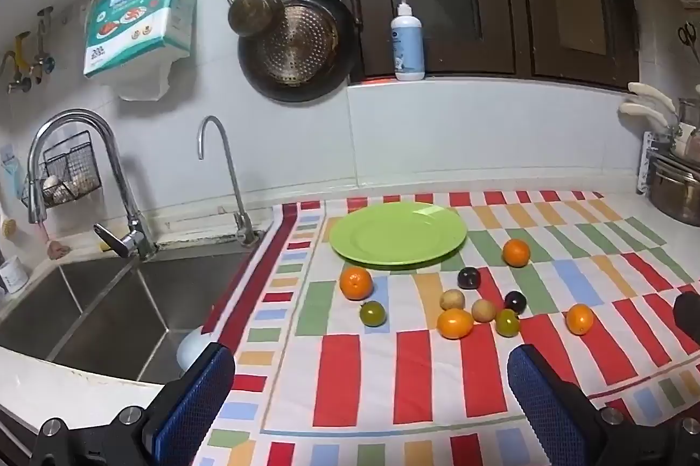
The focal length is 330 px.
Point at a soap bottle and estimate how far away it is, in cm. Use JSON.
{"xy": [406, 26], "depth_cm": 50.9}
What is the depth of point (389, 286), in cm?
42.4
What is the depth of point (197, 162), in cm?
63.1
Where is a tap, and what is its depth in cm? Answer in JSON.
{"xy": [139, 239], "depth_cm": 59.0}
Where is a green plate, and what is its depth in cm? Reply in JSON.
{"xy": [388, 234], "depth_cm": 54.2}
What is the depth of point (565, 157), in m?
0.628
